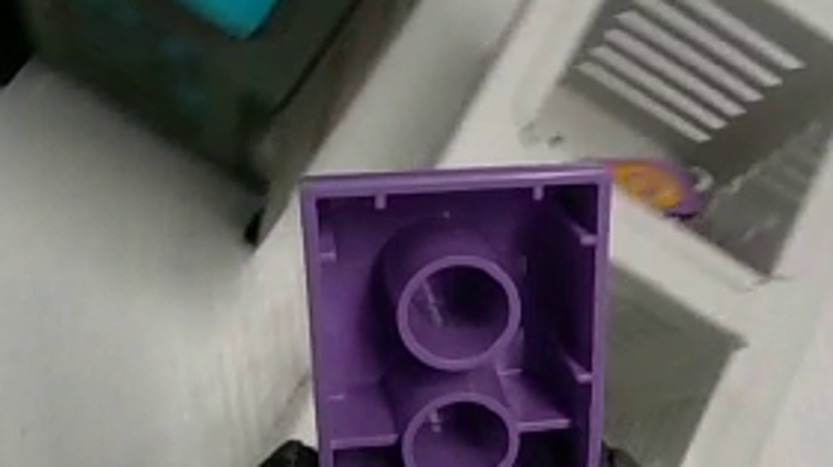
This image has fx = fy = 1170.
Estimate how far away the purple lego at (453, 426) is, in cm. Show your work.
True size ≈ 3.3 cm
Opposite edges: (320, 434), (599, 418)
Size in the image = √((599 - 320)² + (434 - 418)²) = 279 px
Distance = focal length × true size / size in the image = 1170 × 3.3 / 279 = 13.8 cm
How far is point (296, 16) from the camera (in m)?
0.284
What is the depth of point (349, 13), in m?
0.290
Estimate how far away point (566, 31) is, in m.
0.303
